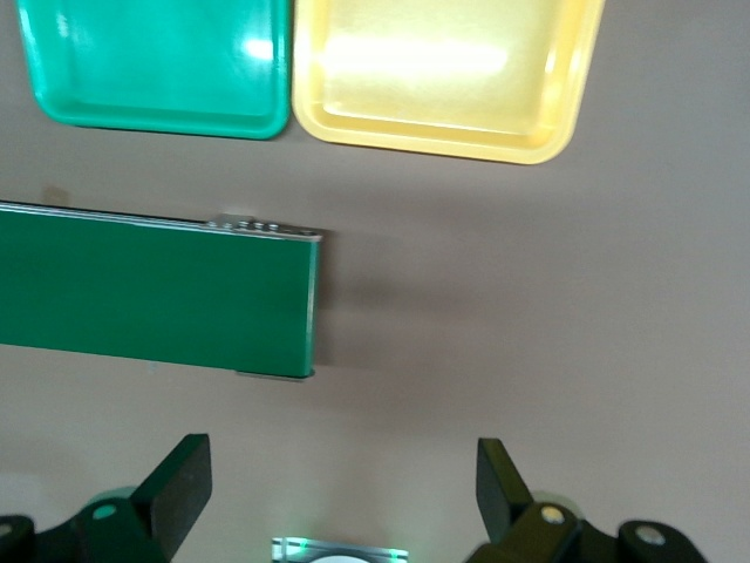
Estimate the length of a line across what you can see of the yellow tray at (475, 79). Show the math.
Physical size ≈ 26.8 cm
Edges: (293, 82), (584, 82)
Apparent size = 584 - 293 = 291 px
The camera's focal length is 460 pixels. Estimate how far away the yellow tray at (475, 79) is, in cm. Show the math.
Depth = focal length × physical size / apparent size = 460 × 26.8 / 291 = 42.4 cm
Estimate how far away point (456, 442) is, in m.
0.584
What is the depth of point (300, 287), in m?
0.448
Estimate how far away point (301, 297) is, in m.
0.452
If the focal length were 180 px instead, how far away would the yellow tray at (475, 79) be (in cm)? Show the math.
Depth = focal length × physical size / apparent size = 180 × 26.8 / 291 = 16.6 cm
